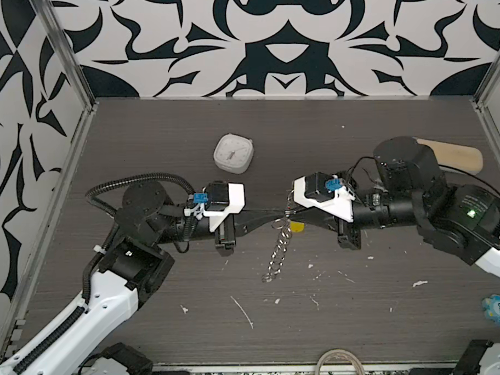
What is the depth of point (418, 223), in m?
0.51
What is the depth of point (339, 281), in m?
0.89
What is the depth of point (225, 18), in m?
1.07
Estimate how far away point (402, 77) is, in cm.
122.7
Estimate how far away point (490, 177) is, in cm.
106.8
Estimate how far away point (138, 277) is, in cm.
54.8
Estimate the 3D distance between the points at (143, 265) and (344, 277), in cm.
48.8
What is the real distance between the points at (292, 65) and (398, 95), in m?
0.35
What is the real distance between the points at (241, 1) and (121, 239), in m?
0.67
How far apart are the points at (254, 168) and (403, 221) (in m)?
0.58
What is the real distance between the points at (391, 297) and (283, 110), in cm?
59.4
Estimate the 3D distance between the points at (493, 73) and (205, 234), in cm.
99.2
